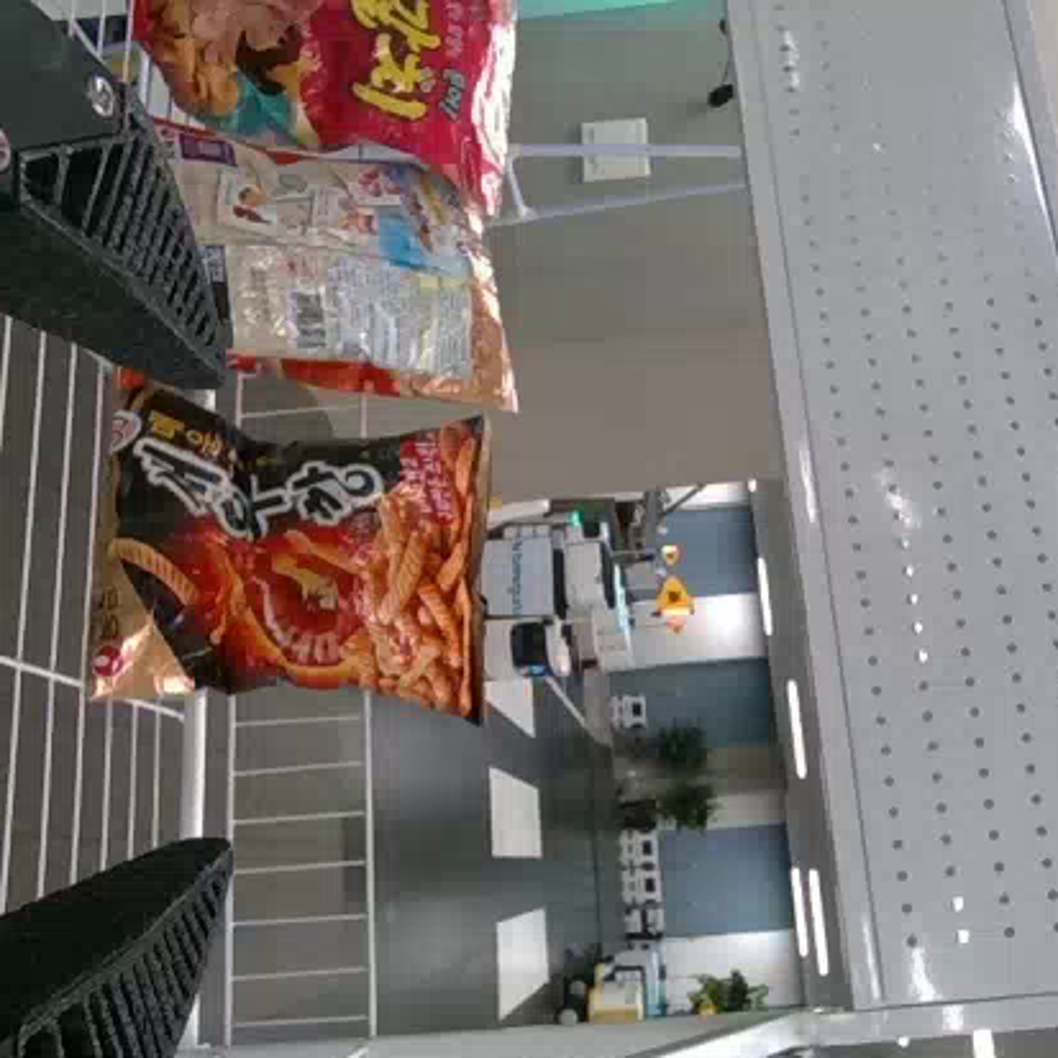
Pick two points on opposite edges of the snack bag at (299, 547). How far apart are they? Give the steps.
Real span: about 18.3 cm
Opposite edges: (98, 536), (476, 557)
Span in the image = sqrt((476 - 98)^2 + (557 - 536)^2) = 379 px
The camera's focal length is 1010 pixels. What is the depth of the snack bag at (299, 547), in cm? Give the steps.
Distance from the camera = focal length * real span / span in the image = 1010 * 18.3 / 379 = 48.8 cm
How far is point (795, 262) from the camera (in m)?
0.610
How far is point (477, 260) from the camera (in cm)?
61.3
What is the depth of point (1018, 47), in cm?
65.4
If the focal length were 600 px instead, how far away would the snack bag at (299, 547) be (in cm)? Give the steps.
Distance from the camera = focal length * real span / span in the image = 600 * 18.3 / 379 = 29.0 cm
